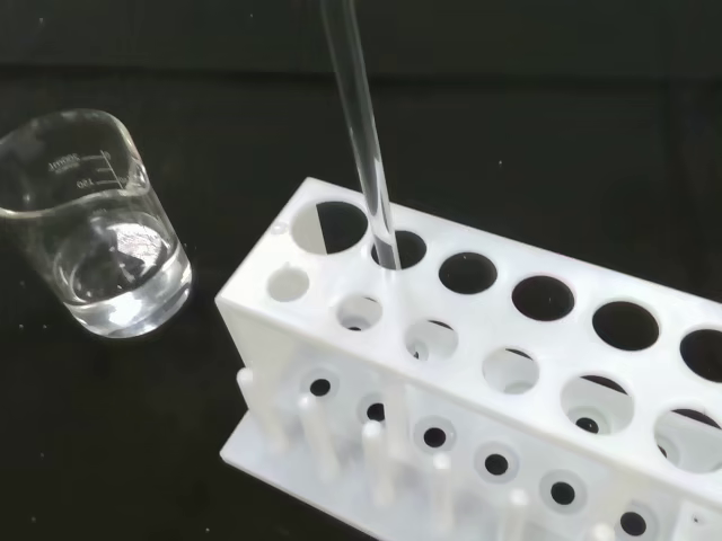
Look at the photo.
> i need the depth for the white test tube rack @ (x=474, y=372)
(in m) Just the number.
0.228
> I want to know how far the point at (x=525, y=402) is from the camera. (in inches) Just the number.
8.6
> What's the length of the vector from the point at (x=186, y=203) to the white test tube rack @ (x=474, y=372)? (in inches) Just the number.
9.7
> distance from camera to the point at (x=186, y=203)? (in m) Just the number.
0.413
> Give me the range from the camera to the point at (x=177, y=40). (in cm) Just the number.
51.9
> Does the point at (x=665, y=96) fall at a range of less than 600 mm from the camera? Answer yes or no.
yes
